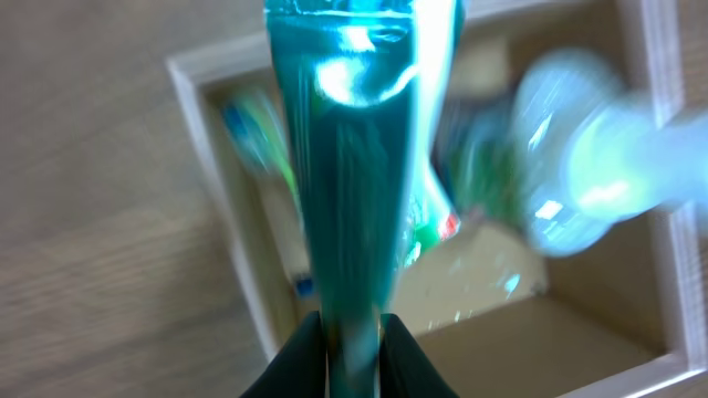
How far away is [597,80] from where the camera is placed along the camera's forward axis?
0.467 ft

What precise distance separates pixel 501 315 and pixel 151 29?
0.293 metres

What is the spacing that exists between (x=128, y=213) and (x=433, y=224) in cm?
18.5

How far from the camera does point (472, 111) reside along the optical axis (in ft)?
0.611

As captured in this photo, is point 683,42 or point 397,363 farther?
point 683,42

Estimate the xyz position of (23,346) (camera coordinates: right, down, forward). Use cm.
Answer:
(-20.3, 8.9, 21.8)

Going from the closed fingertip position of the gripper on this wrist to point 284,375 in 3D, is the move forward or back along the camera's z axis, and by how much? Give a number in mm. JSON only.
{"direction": "back", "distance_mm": 34}

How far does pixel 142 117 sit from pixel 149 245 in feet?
0.256

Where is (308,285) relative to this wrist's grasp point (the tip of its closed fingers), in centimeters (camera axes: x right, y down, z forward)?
(-3.1, 2.3, 14.5)

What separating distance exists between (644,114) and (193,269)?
238mm

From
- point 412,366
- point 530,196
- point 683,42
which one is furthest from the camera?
point 683,42

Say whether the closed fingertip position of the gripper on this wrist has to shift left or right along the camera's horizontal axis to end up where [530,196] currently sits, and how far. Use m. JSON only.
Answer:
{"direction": "right", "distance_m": 0.073}

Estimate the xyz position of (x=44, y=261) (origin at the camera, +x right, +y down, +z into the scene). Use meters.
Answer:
(-0.187, 0.037, 0.213)

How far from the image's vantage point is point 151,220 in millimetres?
220

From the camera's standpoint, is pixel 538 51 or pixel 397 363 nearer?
pixel 397 363

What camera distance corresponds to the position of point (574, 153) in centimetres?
12.6

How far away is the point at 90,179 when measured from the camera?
211 millimetres

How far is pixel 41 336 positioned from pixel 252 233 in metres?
0.171

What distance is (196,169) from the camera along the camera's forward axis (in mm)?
220

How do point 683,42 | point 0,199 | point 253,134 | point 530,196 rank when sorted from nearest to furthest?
point 530,196 → point 253,134 → point 0,199 → point 683,42

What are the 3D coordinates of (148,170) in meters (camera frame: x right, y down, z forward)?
(-0.125, -0.018, 0.216)

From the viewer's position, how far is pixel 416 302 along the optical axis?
0.254 metres

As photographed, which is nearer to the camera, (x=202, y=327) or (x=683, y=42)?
(x=202, y=327)

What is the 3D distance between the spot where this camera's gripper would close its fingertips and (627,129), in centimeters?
10.7

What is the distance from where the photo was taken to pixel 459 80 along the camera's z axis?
23.7 cm

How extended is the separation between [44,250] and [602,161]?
0.944 feet

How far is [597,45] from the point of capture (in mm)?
168
